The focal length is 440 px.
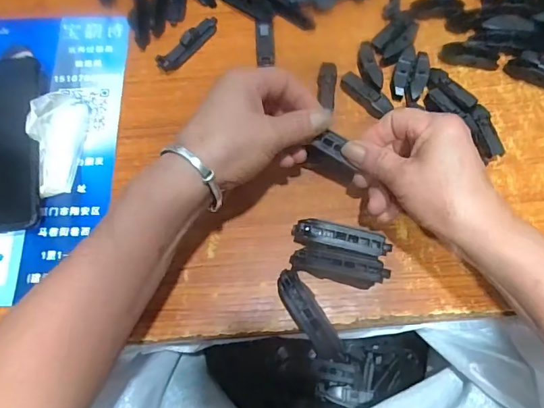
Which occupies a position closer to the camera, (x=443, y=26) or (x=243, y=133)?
(x=243, y=133)

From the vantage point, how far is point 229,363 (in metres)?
0.48

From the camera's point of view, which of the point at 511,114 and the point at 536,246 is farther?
the point at 511,114

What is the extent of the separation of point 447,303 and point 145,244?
23.4 centimetres

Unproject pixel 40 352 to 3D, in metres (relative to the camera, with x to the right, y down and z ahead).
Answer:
(-0.126, 0.081, 0.243)

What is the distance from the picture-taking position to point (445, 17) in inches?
16.88

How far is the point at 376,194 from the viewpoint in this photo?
1.109 feet

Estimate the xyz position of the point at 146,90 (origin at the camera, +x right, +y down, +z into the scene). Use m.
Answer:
(-0.119, -0.108, 0.423)

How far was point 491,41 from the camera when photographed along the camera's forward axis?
16.24 inches

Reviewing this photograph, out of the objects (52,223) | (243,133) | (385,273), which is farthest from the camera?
(52,223)

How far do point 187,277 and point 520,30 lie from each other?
0.38 m

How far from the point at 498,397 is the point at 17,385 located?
35.6 cm

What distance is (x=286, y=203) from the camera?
0.38m

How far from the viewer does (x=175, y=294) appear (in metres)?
0.36

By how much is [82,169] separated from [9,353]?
7.79 inches

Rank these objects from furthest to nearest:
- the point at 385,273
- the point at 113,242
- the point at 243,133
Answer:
the point at 385,273 > the point at 243,133 > the point at 113,242

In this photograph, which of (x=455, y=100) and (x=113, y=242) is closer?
(x=113, y=242)

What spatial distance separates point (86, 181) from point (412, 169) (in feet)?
0.91

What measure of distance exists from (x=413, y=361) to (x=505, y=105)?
27.2 cm

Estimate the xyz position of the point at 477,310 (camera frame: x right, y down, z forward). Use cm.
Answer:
(16.0, 8.3, 34.6)

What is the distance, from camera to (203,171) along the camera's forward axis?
27.5cm

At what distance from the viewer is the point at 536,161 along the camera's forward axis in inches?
15.08

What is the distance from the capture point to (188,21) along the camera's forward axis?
0.45 m
